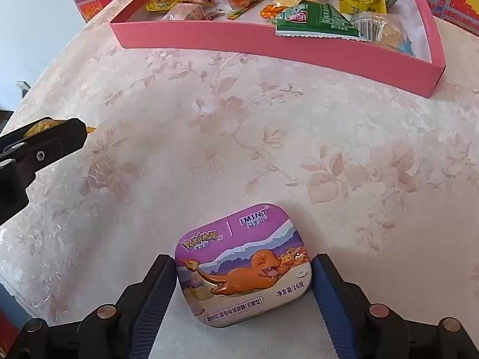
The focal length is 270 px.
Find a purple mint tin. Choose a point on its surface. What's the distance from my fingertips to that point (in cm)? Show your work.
Where the fingertips would meet: pixel (247, 262), depth ≈ 12.9 cm
Purple mint tin: pixel (242, 265), depth ≈ 11.2 cm
Ahead = object depth - fingertip depth = 11.2 - 12.9 = -1.7 cm
Right of the fingertips ≈ -0.2 cm
Down from the fingertips ≈ -0.4 cm
Straight-line distance = √(ahead² + right² + down²) = √((-1.7)² + (-0.2)² + (-0.4)²) = 1.8 cm
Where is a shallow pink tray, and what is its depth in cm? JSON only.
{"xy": [403, 70], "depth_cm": 14.1}
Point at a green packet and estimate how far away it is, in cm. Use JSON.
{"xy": [307, 18], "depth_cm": 13.8}
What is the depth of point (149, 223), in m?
0.14
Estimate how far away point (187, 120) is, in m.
0.17
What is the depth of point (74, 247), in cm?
14.0
